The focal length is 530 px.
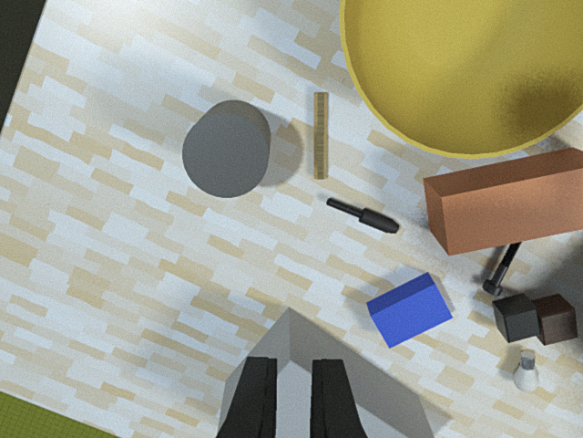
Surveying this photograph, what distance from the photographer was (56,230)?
427 millimetres

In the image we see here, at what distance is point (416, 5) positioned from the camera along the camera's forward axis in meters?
0.372

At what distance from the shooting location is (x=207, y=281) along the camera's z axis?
1.455 feet

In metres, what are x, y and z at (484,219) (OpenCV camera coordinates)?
(0.135, 0.000, 0.374)

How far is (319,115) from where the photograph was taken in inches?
15.41

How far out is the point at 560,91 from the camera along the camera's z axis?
13.96 inches

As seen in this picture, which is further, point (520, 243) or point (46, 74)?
point (520, 243)

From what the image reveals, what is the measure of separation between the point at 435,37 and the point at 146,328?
32.7cm

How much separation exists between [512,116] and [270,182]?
0.181m

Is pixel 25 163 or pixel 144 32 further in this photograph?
pixel 25 163

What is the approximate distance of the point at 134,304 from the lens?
1.474ft

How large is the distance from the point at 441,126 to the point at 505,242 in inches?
3.73

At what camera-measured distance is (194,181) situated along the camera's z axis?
343mm

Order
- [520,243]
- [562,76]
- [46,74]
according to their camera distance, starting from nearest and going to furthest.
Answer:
1. [562,76]
2. [46,74]
3. [520,243]

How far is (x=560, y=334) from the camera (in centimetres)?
43.3

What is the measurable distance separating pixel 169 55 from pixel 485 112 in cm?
23.0

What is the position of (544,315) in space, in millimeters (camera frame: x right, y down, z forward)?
(204, 77, 429)
